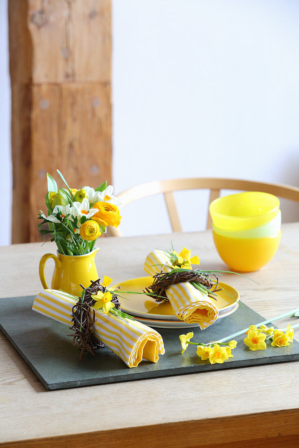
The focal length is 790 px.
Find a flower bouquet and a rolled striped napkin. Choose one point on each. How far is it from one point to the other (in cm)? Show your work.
Flower bouquet: pixel (76, 231), depth ≈ 137.6 cm
Rolled striped napkin: pixel (107, 328), depth ≈ 122.0 cm
Offset across the image ≈ 16.1 cm
Depth offset = 137.6 − 122.0 = 15.6 cm
Distance = √(offset across the image² + depth offset²) = √(16.1² + 15.6²) = 22.4 cm
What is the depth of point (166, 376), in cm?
119.8
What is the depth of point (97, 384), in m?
1.18
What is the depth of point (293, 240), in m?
1.88
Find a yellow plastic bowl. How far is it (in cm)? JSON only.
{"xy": [243, 210], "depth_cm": 171.9}
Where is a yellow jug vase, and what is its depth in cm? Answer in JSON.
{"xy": [70, 271], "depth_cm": 140.4}
